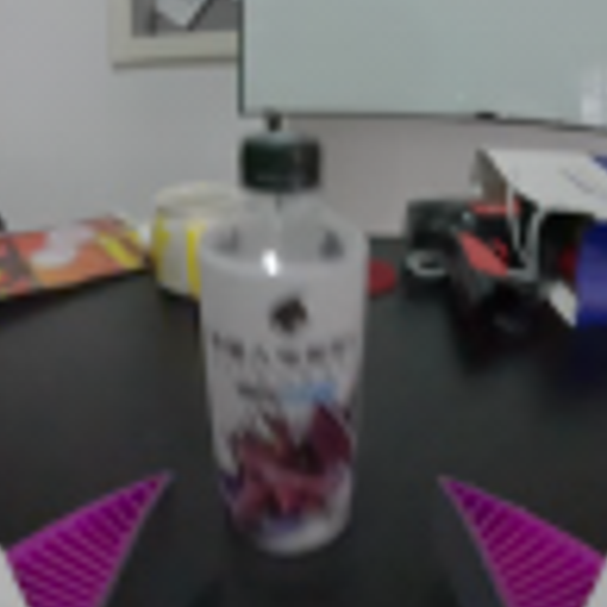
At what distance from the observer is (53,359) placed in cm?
39.3

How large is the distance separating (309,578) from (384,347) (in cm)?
21.9

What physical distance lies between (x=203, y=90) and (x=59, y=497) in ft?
3.836

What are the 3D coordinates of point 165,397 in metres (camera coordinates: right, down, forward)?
(-0.093, 0.064, 0.358)

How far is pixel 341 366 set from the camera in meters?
0.209

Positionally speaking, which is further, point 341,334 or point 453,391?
point 453,391

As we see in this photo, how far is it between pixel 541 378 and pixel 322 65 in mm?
646

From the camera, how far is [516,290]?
43.8 centimetres

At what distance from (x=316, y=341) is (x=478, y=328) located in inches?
11.45

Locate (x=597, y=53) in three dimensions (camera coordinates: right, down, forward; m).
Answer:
(0.535, -0.448, 0.812)

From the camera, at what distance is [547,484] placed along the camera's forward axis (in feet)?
0.924

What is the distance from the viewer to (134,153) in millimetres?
1312

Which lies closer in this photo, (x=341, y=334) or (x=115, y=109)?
(x=341, y=334)

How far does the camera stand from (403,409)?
35.0 cm

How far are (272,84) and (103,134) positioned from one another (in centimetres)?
64.9

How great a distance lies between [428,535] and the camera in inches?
10.06

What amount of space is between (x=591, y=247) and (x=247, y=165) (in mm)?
364

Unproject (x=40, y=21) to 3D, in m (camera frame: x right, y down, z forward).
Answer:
(-0.678, -0.714, 1.149)

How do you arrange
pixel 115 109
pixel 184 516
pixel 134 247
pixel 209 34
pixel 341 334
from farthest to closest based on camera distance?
pixel 115 109 > pixel 209 34 > pixel 134 247 > pixel 184 516 > pixel 341 334

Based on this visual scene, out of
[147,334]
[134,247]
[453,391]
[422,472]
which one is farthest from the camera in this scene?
[134,247]

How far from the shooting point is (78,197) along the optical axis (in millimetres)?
1357

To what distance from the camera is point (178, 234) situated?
0.464 m
